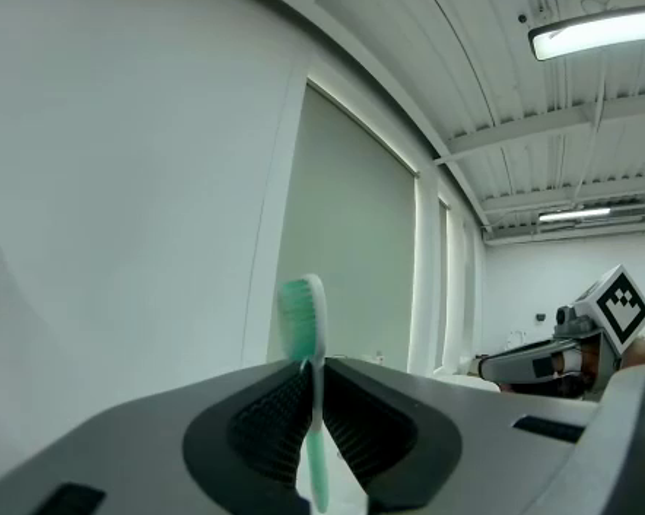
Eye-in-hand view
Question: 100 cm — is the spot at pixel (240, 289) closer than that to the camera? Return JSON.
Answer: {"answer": true}

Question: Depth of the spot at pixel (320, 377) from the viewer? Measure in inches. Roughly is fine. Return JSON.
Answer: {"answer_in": 4}

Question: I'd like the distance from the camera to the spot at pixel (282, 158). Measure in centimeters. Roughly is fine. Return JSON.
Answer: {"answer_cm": 84}

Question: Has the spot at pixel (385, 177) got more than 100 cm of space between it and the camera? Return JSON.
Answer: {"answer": true}

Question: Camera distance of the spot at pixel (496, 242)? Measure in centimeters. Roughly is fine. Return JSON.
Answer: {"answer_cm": 404}

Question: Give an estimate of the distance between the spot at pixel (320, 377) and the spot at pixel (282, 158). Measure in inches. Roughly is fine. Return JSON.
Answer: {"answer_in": 35}

